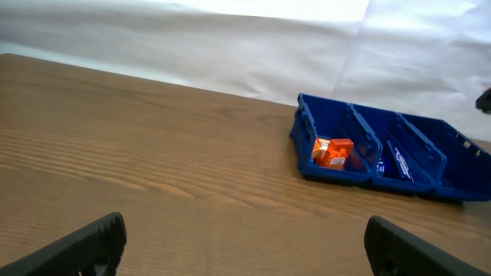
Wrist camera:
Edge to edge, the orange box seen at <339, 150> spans 3.6 cm.
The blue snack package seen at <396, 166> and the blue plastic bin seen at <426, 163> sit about 4.1 cm from each other.
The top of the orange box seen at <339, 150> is 6.7 cm above the tabletop.
